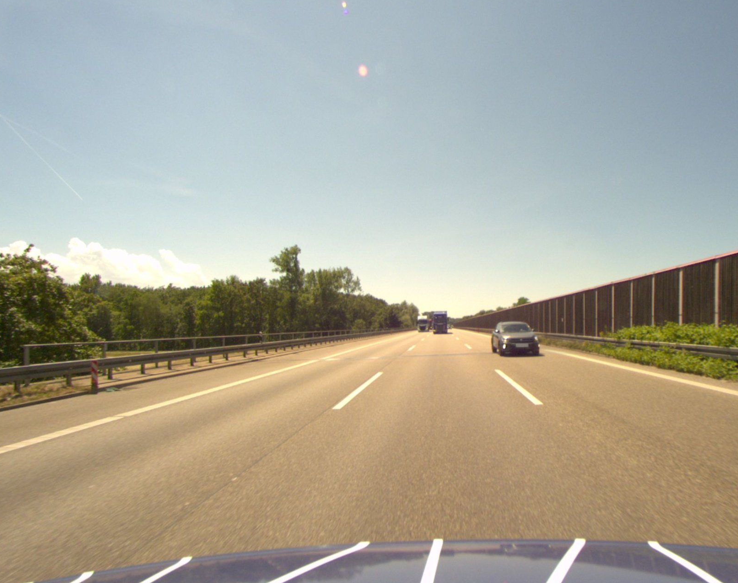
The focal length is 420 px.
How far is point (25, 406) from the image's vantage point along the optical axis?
10141mm

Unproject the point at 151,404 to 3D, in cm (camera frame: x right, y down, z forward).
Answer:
(-477, 260, 1021)

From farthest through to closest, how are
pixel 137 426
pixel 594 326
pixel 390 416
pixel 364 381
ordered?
1. pixel 594 326
2. pixel 364 381
3. pixel 137 426
4. pixel 390 416

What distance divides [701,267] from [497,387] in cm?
886

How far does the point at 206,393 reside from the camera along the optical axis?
37.9 ft

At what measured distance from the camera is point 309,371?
16.2 m

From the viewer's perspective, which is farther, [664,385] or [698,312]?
[698,312]

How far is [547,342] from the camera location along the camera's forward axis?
90.3 ft

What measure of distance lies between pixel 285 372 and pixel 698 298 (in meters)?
14.8

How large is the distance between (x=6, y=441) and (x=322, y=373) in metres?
8.75

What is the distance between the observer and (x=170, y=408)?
9528mm

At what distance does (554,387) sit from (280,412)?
20.7 ft

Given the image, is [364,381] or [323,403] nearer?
[323,403]

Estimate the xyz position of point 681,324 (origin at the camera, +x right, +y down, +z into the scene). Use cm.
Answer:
(1132, 116, 1342)

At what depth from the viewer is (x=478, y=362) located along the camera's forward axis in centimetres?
1664

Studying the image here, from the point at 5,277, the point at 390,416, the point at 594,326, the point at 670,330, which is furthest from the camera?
the point at 594,326

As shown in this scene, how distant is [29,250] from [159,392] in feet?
38.4

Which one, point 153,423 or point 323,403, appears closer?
point 153,423

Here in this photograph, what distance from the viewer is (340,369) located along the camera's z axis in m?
16.2

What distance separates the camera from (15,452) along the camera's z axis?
667 centimetres

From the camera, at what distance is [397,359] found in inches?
770

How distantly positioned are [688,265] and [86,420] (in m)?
17.3

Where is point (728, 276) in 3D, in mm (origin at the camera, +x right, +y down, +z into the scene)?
(10859, -497, 11102)
